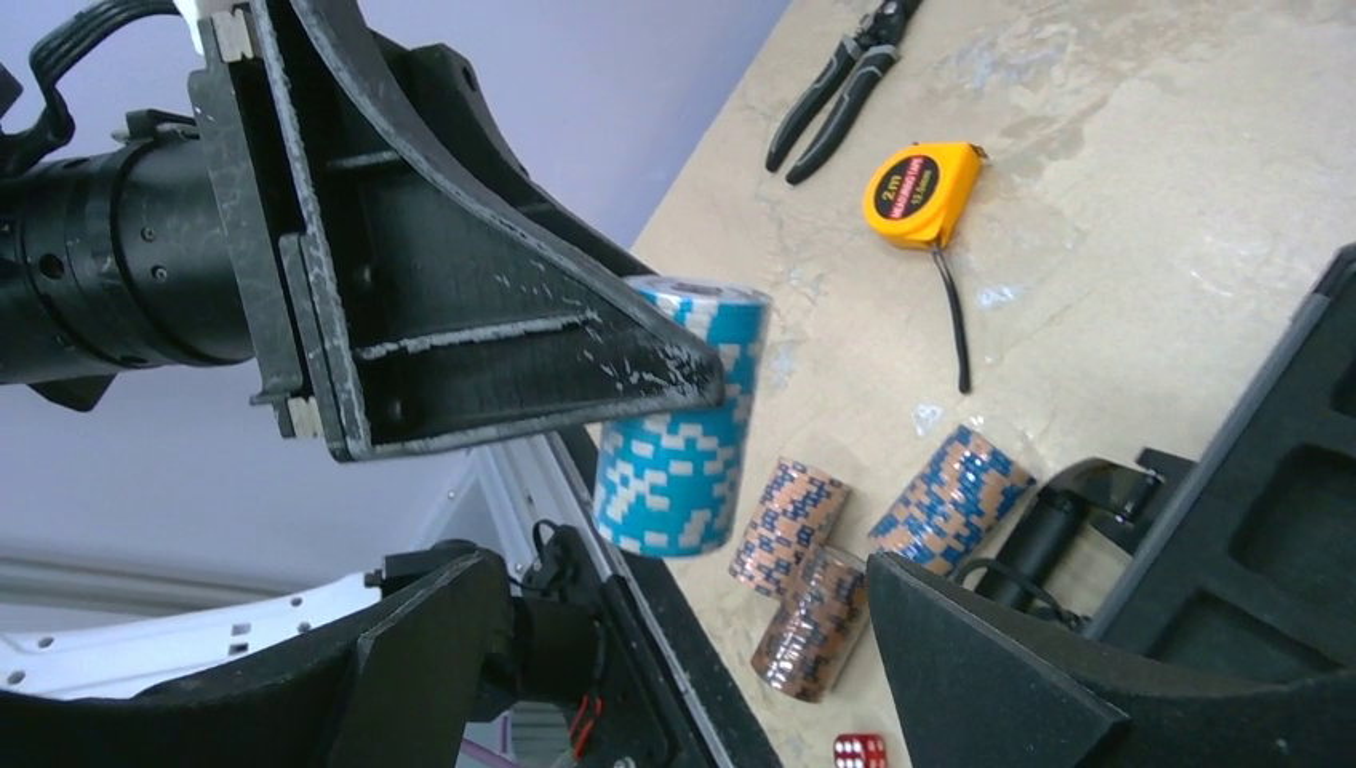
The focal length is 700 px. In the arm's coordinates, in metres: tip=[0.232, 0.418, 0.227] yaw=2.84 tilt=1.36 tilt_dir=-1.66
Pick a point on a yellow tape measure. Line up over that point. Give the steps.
Yellow tape measure: pixel (920, 188)
Where the gripper would land: (1056, 670)
Gap right in the picture ≈ 0.006 m (as if seen from straight overhead; perspective puts the point's pixel left of the landing spot)
Gap up in the picture ≈ 0.244 m
Picture right, in the arm's axes = (cos(yaw), sin(yaw)) = (cos(2.84), sin(2.84)) = (-0.955, 0.297)
Picture up, in the arm's axes = (-sin(yaw), cos(yaw)) = (-0.297, -0.955)
Move = gap right * picture right + gap up * picture up = 0.006 * (-0.955, 0.297) + 0.244 * (-0.297, -0.955) = (-0.078, -0.231) m
Goal = tip + move = (0.232, 0.418) + (-0.078, -0.231) = (0.154, 0.187) m
Distance to move = sqrt((-0.078)^2 + (-0.231)^2) = 0.244 m
Lined up before moving (within 0.02 m)? 0.244 >= 0.02, so no
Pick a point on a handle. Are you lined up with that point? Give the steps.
Handle: pixel (878, 60)
Where the gripper would land: (1056, 670)
Gap right in the picture ≈ 0.000 m
Gap up in the picture ≈ 0.370 m
Picture right, in the arm's axes = (cos(yaw), sin(yaw)) = (cos(2.84), sin(2.84)) = (-0.955, 0.297)
Picture up, in the arm's axes = (-sin(yaw), cos(yaw)) = (-0.297, -0.955)
Move = gap right * picture right + gap up * picture up = 0.000 * (-0.955, 0.297) + 0.370 * (-0.297, -0.955) = (-0.110, -0.353) m
Goal = tip + move = (0.232, 0.418) + (-0.110, -0.353) = (0.122, 0.065) m
Distance to move = sqrt((-0.110)^2 + (-0.353)^2) = 0.370 m
Lined up (within 0.02 m)? 0.370 >= 0.02, so no
